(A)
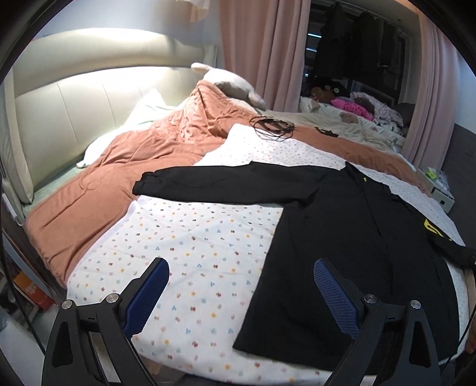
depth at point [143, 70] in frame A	81.7 cm
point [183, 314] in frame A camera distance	21.0 cm
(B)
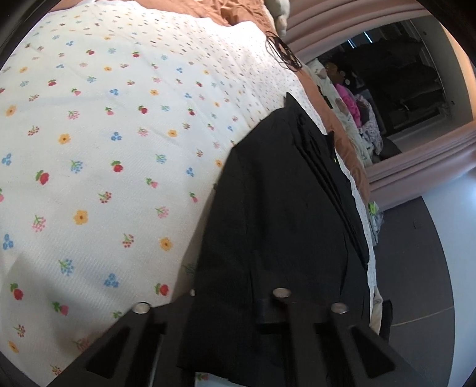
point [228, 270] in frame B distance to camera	10.5 cm
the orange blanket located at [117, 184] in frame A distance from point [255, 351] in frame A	54.0 cm
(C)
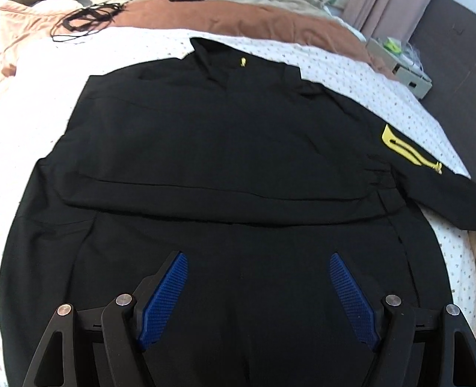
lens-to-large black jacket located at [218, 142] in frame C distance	28.6 cm
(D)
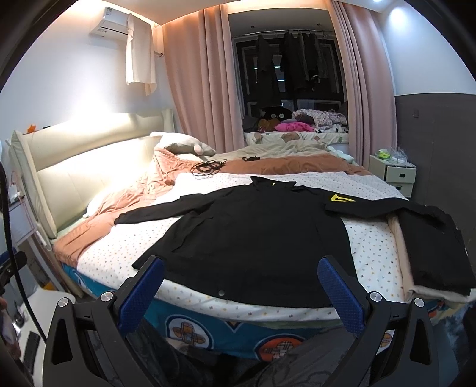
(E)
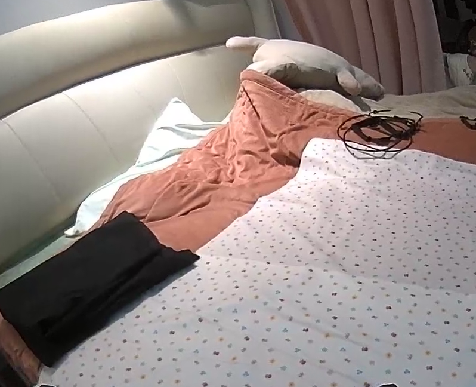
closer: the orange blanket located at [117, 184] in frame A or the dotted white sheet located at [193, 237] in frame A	The dotted white sheet
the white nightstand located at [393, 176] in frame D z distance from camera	125.0 cm
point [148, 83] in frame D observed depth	153.3 cm
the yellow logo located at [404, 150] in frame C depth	38.0 cm
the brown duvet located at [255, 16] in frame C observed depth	49.0 cm
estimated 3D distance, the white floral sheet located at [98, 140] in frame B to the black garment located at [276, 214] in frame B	15.0 cm
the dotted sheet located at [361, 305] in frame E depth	36.5 cm
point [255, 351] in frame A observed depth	16.8 cm
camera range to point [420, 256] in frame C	23.6 cm
